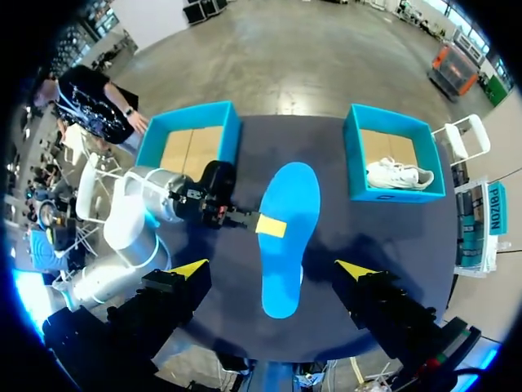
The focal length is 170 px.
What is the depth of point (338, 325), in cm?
46.2
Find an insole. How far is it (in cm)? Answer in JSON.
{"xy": [290, 200], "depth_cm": 25.5}
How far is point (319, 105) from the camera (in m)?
1.511
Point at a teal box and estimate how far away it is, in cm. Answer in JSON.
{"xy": [363, 118], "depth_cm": 51.2}
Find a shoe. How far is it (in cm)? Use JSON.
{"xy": [387, 175], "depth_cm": 46.6}
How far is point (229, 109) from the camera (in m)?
0.492
